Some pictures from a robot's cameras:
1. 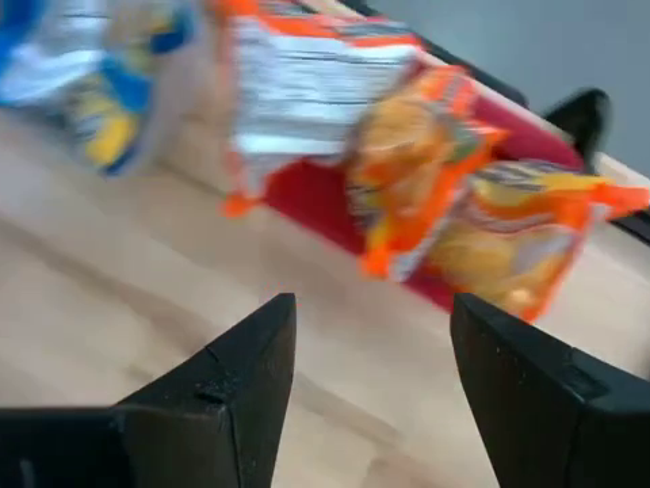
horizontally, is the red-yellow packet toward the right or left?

Right

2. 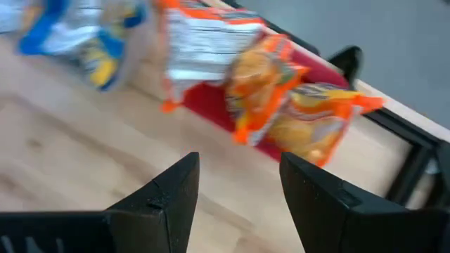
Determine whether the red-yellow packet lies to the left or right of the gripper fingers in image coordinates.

Right

